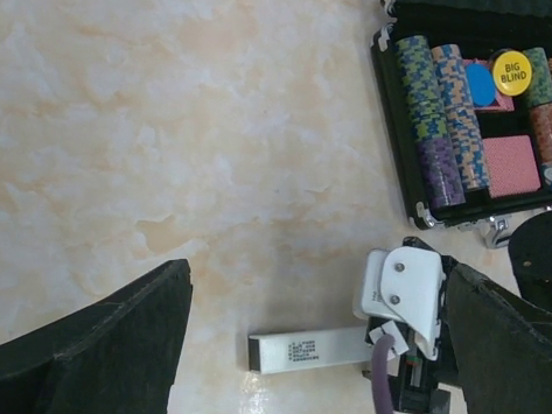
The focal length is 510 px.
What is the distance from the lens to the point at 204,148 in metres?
0.425

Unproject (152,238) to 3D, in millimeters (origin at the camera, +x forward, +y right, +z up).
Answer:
(394, -94, -24)

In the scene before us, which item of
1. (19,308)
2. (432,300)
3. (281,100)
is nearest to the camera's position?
(432,300)

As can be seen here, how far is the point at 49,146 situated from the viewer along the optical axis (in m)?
0.377

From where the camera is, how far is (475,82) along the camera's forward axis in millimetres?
543

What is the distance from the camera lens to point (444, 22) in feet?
1.694

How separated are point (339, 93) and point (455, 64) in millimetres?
127

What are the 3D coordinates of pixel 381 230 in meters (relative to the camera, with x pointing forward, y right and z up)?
(0.484, 0.103, -0.023)

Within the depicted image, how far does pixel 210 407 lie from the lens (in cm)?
38.7

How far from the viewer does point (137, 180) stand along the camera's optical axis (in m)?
0.398

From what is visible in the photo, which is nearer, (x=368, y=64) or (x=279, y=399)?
(x=279, y=399)

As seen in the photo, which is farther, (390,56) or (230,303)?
(390,56)

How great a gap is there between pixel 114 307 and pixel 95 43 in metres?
0.349

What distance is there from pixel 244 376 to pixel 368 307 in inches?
6.09

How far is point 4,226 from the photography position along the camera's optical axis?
0.355 metres

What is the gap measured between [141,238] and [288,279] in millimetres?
127

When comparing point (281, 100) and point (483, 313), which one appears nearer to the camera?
point (483, 313)

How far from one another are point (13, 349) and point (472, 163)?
0.474 meters

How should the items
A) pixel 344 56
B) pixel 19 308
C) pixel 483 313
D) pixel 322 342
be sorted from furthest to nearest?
pixel 344 56, pixel 322 342, pixel 19 308, pixel 483 313

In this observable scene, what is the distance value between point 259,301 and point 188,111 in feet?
0.553

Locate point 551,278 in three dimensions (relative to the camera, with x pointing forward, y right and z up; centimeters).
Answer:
(24.6, 14.0, -3.6)

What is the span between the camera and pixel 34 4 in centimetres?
39.2

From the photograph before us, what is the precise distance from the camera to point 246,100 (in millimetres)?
450
